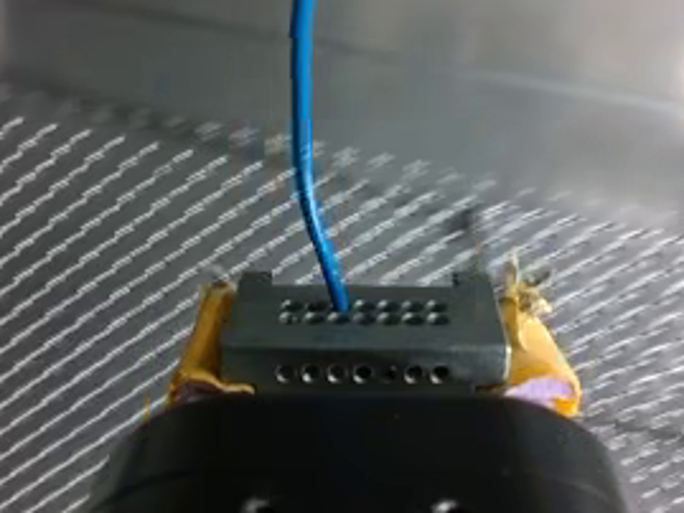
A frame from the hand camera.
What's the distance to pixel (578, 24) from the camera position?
It's about 39.0 centimetres away.
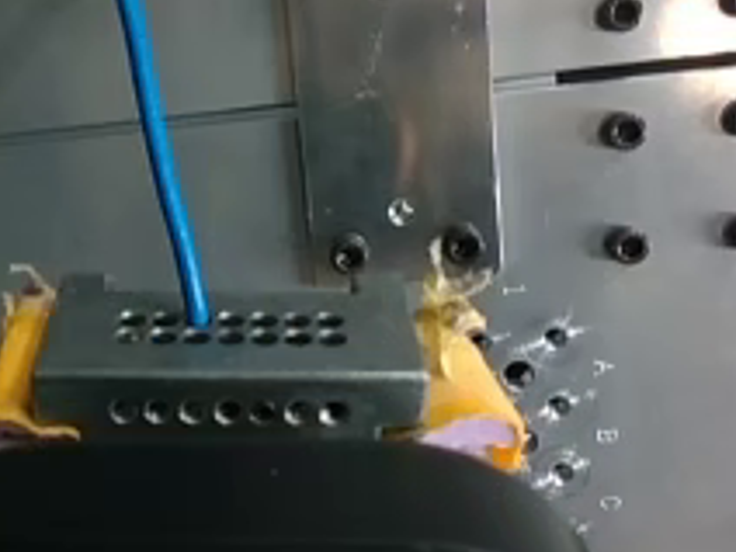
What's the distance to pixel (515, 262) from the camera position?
It's about 29.2 centimetres away.
